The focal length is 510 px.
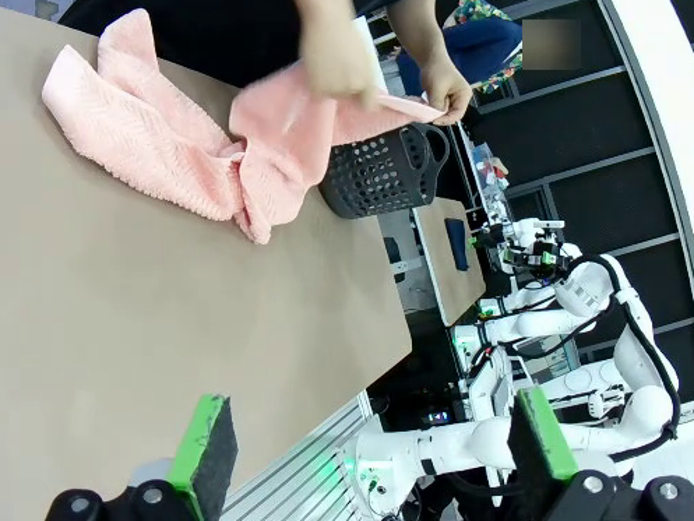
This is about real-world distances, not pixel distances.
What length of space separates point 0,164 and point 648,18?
4.801 meters

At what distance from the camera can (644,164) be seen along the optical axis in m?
3.968

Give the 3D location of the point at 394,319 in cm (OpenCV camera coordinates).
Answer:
(11.5, 14.3, 123.0)

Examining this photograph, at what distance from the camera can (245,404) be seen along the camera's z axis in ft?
2.128

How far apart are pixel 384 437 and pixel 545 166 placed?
153.02 inches

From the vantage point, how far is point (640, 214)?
4.051 m

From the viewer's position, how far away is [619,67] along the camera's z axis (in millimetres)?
3888

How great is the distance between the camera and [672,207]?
388.4cm

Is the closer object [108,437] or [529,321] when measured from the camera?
[108,437]

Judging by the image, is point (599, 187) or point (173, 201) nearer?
point (173, 201)

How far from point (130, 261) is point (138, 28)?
308mm

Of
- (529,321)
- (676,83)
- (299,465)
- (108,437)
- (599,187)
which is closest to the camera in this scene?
(108,437)

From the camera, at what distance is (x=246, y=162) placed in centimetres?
72.9

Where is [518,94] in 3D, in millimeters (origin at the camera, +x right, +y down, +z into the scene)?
(1577, -1548, 4341)

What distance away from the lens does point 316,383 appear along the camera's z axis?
824mm

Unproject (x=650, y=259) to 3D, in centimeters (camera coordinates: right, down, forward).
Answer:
(276.6, -1.6, 406.7)

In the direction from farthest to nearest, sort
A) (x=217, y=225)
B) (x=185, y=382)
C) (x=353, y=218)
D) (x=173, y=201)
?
(x=353, y=218)
(x=217, y=225)
(x=173, y=201)
(x=185, y=382)

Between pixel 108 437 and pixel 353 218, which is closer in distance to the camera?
pixel 108 437

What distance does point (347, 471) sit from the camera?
1076 millimetres

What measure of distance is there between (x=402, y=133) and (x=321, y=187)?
21.2 cm

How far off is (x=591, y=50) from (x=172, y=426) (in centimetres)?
469.7

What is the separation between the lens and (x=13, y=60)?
0.428 meters

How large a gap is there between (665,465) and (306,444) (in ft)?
13.021
